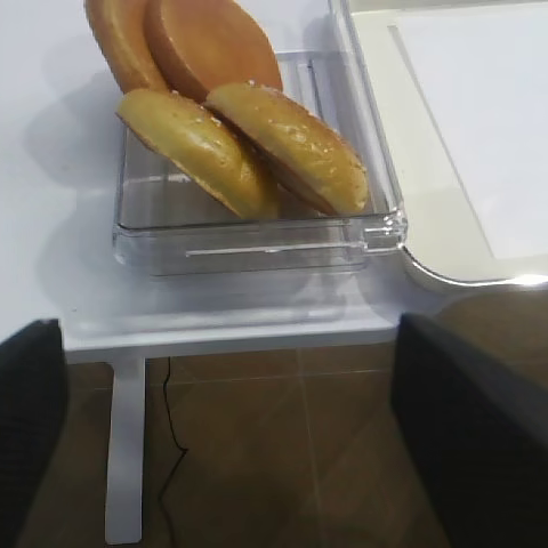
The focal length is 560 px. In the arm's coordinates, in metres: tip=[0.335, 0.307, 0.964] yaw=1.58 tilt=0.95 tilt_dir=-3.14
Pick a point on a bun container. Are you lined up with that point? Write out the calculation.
Bun container: pixel (246, 234)
Spot straight below the gripper: (225, 493)
Offset right in the picture: about 0.011 m
Offset up in the picture: about 0.099 m
Picture right, in the arm's axes = (cos(yaw), sin(yaw)) = (cos(1.58), sin(1.58)) = (-0.009, 1.000)
Picture up, in the arm's axes = (-sin(yaw), cos(yaw)) = (-1.000, -0.009)
Move = offset right * picture right + offset up * picture up = 0.011 * (-0.009, 1.000) + 0.099 * (-1.000, -0.009) = (-0.099, 0.010) m
New position = tip + move = (0.335, 0.307) + (-0.099, 0.010) = (0.236, 0.317) m
Length of the move = sqrt((-0.099)^2 + 0.010^2) = 0.100 m
Lined up (within 0.02 m)? 0.100 >= 0.02, so no
